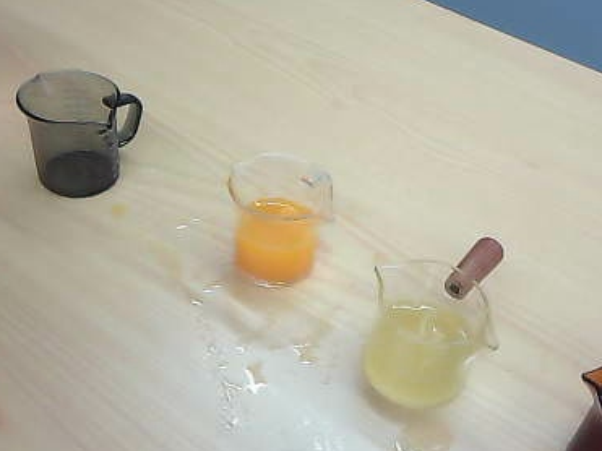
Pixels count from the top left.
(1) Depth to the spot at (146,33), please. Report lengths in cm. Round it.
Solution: Approximately 65 cm.
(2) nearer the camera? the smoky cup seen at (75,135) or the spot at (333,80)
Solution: The smoky cup seen at (75,135).
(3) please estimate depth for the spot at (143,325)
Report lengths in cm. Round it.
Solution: Approximately 43 cm.
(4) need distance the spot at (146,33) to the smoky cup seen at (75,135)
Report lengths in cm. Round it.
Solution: Approximately 22 cm.
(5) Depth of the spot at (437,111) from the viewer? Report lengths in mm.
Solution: Approximately 614 mm.
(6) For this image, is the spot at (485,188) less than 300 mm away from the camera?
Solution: No.
